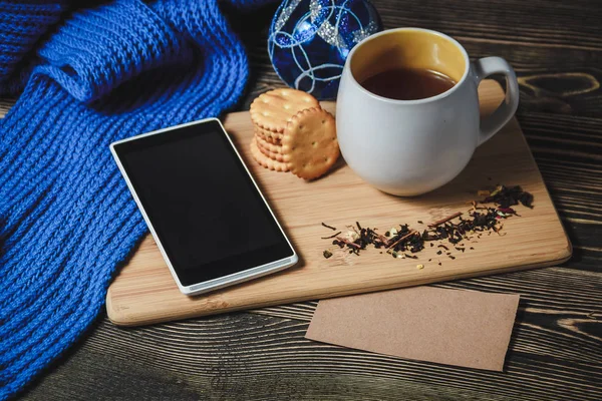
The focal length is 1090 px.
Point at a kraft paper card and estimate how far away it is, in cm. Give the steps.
Pixel: (421, 325)
Endpoints: (311, 321), (512, 327)
Span in pixels = sqrt((512 - 311)**2 + (327 - 321)**2) = 201 px
Physical span ~ 12.2 cm
Depth = focal length * physical span / span in pixels = 1090 * 12.2 / 201 = 66.2 cm
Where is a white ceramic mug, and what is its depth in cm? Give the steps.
Pixel: (418, 122)
Endpoints: (346, 158), (501, 58)
Span in pixels = sqrt((501 - 346)**2 + (158 - 58)**2) = 184 px
Physical span ~ 11.4 cm
Depth = focal length * physical span / span in pixels = 1090 * 11.4 / 184 = 67.5 cm
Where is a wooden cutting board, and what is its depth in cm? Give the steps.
Pixel: (367, 210)
Endpoints: (110, 290), (544, 193)
Span in pixels = sqrt((544 - 110)**2 + (290 - 193)**2) = 445 px
Physical span ~ 28.2 cm
Depth = focal length * physical span / span in pixels = 1090 * 28.2 / 445 = 69.1 cm
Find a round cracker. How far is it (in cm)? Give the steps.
Pixel: (310, 143)
Endpoints: (305, 178), (316, 107)
Span in pixels = sqrt((316 - 305)**2 + (178 - 107)**2) = 72 px
Physical span ~ 4.8 cm
Depth = focal length * physical span / span in pixels = 1090 * 4.8 / 72 = 72.7 cm
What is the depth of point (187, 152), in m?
0.73
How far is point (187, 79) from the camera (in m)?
0.82
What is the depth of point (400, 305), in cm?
67.1
